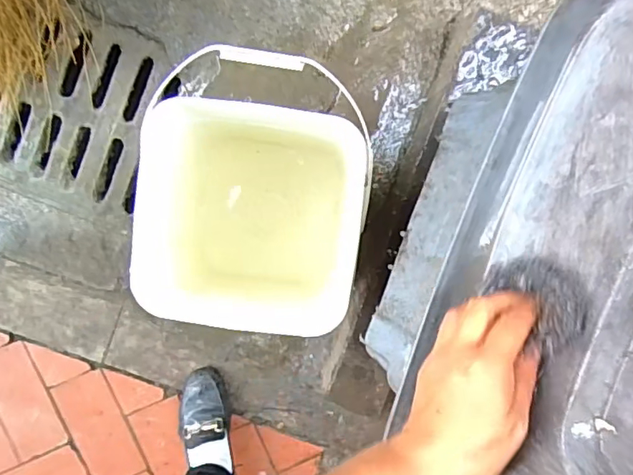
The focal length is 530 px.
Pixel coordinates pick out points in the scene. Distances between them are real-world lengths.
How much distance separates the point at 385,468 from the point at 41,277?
74.3cm

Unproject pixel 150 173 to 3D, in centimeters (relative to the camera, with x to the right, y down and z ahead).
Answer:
(-18.6, -7.1, 58.5)

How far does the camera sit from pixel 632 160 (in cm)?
34.7

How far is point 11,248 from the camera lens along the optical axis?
0.863m

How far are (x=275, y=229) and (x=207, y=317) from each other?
0.223m

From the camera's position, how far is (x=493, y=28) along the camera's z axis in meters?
0.700

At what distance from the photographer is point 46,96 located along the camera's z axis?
0.821m

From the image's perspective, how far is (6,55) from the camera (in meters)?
0.766

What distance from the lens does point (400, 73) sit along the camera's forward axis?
811 millimetres

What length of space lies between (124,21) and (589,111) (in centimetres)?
70.3

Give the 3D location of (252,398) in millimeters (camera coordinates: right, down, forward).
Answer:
(-108, 272, 888)

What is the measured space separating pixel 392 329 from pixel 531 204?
205 mm

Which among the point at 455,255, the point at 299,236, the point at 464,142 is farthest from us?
the point at 299,236

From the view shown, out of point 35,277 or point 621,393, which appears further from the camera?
point 35,277

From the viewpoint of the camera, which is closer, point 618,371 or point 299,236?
point 618,371

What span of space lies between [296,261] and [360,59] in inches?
13.05

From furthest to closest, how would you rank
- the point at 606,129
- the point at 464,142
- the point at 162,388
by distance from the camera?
the point at 162,388
the point at 464,142
the point at 606,129

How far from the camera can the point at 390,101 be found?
2.686 feet

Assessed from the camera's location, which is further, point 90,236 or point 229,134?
point 90,236

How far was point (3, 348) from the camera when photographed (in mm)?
867

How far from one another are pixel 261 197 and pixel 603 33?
499mm

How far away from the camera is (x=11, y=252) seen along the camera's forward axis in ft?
2.830

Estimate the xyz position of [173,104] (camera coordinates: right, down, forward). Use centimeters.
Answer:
(-16.6, -15.5, 61.0)
